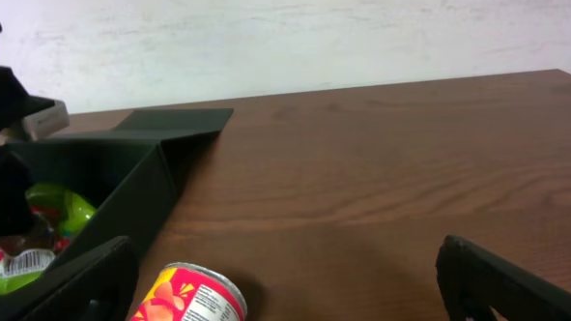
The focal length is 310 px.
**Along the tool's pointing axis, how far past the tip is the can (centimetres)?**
6.3 centimetres

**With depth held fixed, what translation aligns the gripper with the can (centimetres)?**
5.5 centimetres to the left, 9.0 centimetres down

